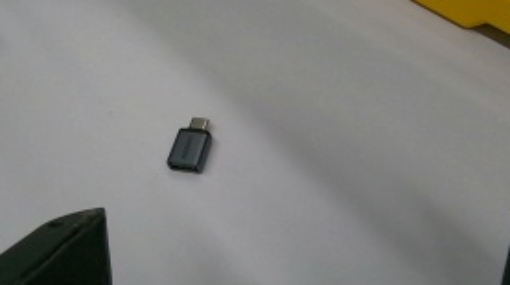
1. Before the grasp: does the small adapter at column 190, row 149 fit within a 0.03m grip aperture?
Yes.
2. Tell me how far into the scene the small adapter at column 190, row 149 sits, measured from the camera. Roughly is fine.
0.17m.
